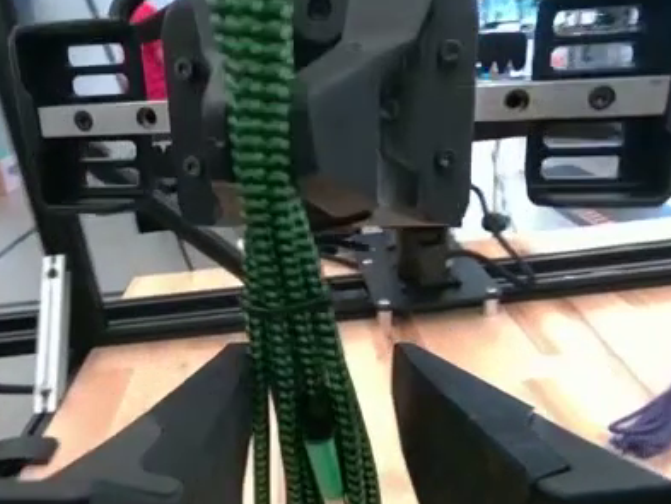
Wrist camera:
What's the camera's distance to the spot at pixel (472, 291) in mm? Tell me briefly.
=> The camera is 566 mm from the spot at pixel (472, 291).
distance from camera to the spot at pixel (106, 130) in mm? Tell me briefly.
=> Around 169 mm.
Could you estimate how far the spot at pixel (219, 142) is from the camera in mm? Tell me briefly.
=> It's 88 mm away.
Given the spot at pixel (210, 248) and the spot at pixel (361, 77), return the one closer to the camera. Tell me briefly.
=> Should be the spot at pixel (361, 77).
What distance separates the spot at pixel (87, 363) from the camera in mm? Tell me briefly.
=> Around 526 mm.
